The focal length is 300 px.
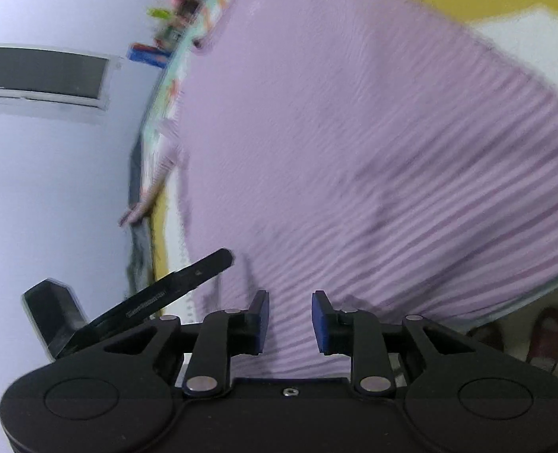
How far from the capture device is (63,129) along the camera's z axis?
5.669 ft

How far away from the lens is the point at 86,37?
3.999 feet

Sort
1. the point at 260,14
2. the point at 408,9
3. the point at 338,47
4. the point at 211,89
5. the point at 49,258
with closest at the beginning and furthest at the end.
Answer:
the point at 408,9
the point at 338,47
the point at 260,14
the point at 211,89
the point at 49,258

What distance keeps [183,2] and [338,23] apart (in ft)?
2.643

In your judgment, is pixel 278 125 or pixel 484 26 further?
pixel 278 125

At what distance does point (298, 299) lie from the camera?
0.733ft

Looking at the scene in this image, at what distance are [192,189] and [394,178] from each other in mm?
347

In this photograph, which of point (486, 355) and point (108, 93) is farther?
point (108, 93)

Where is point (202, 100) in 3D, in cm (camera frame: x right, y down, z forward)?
(-13.2, -21.7, 46.3)

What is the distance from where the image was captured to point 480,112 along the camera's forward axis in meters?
0.119

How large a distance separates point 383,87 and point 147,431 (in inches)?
8.29

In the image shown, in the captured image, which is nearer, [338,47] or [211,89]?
[338,47]

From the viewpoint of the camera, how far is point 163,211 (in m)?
0.606

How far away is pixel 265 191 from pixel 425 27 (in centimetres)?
19.8

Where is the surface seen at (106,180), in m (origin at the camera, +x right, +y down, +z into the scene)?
(-1.285, -0.342, 1.908)

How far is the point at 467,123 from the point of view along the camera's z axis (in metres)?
0.126

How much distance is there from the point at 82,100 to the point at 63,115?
0.642 ft

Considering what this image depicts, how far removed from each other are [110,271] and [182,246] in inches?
61.31

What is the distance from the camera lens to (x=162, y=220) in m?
0.609

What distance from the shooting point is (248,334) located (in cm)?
9.4

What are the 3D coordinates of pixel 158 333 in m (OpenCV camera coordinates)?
(-0.036, 0.032, 0.078)

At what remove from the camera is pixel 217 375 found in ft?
0.198

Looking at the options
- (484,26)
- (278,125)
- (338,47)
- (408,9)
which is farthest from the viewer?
(278,125)
